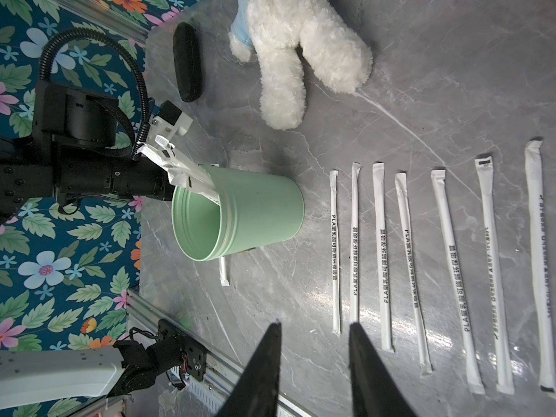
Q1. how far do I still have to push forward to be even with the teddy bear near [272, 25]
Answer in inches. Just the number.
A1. 12

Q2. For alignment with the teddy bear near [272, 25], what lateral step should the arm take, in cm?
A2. 5 left

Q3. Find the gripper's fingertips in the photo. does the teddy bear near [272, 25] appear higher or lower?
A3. higher

